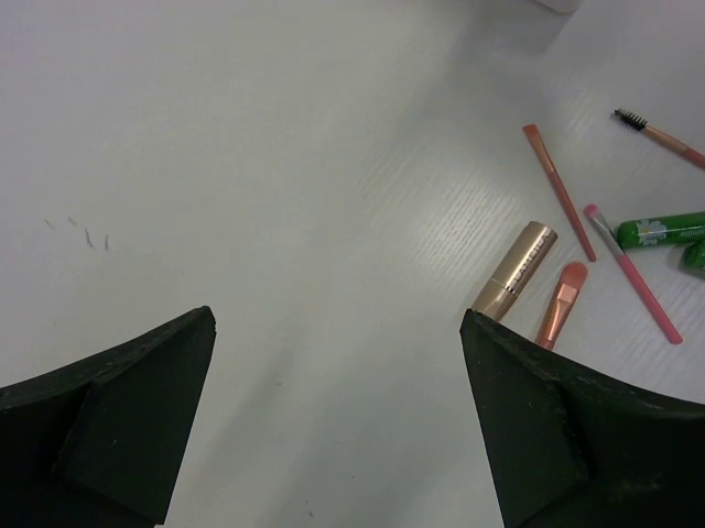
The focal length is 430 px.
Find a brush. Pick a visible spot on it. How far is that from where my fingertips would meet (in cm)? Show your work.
Where the fingertips would meet: pixel (337, 318), depth ≈ 14.9 cm
Brush: pixel (593, 213), depth ≈ 29.0 cm
Forward = object depth - fingertip depth = 29.0 - 14.9 = 14.1 cm
Right of the fingertips ≈ 16.7 cm
Down from the fingertips ≈ -5.3 cm
Total distance = √(forward² + right² + down²) = √(14.1² + 16.7² + (-5.3)²) = 22.5 cm
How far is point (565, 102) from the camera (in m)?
0.300
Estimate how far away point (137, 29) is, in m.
0.355
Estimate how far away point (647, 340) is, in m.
0.280
